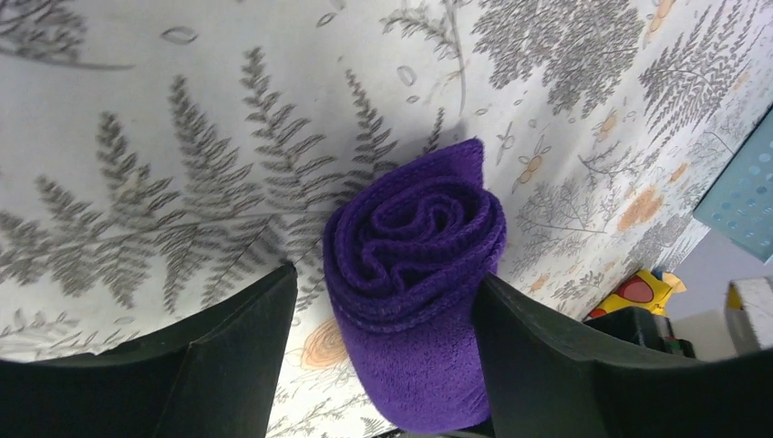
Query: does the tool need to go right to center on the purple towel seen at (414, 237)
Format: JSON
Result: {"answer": true}
